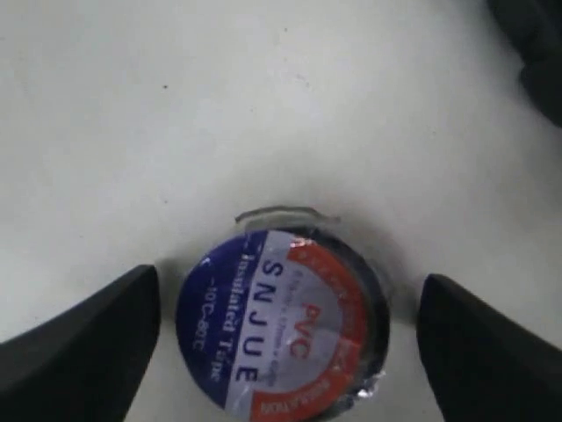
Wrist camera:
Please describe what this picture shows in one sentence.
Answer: A roll of insulated tape with a blue, white and red label rests on a pale surface between two dark gripper fingers, with part of a black object at the top right.
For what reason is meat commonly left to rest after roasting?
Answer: Resting allows the meat to retain more of its juices when it is carved.
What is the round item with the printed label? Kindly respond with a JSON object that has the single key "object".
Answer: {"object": "roll of PVC insulated tape"}
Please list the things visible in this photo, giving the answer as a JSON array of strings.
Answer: ["roll of PVC insulated tape", "pale surface", "two dark gripper fingers", "black object at the top right"]
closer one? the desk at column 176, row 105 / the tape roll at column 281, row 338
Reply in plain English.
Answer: It's the tape roll.
